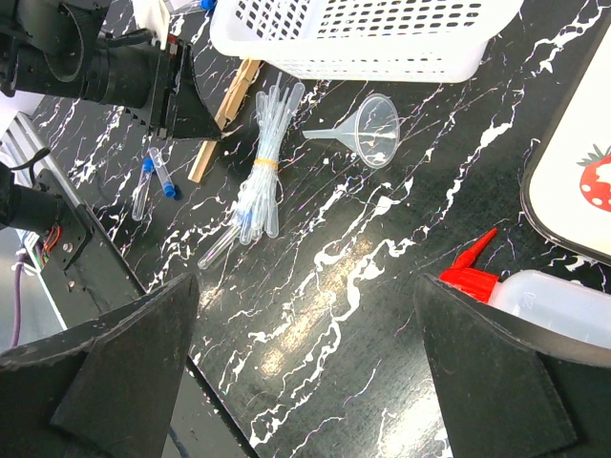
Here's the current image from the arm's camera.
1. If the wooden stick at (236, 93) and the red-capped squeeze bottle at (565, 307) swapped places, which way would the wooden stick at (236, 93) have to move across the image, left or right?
right
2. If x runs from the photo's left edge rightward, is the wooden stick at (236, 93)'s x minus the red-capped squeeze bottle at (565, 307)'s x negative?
yes
